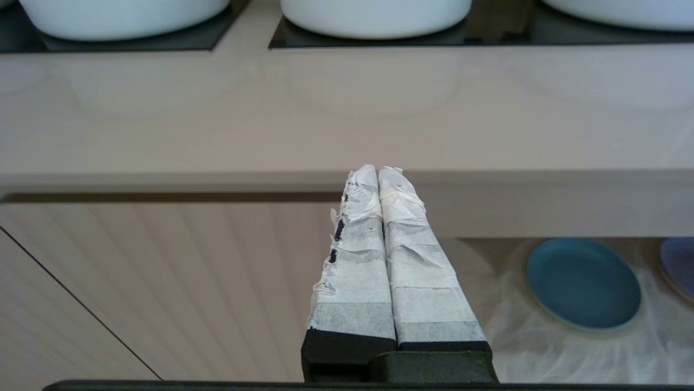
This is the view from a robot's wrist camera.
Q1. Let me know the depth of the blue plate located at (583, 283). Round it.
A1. 64 cm

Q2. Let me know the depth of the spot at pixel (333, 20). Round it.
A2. 43 cm

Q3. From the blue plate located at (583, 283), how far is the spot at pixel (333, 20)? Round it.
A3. 62 cm

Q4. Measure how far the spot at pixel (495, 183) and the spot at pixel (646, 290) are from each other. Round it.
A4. 55 cm

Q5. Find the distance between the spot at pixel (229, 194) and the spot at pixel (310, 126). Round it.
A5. 9 cm

